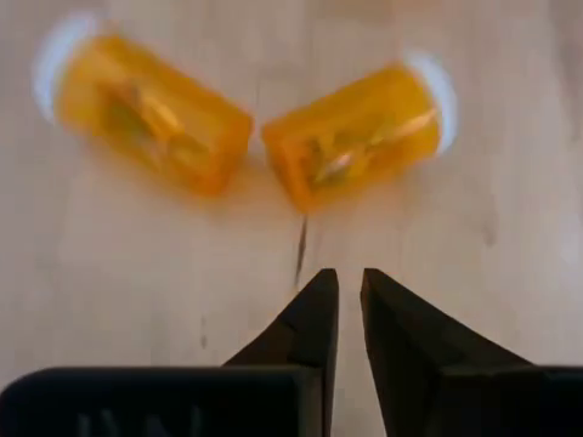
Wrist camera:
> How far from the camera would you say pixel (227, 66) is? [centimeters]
18.8cm
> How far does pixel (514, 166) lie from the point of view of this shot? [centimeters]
19.0cm
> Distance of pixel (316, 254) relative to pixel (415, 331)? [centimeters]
9.9cm
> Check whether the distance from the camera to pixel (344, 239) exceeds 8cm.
yes
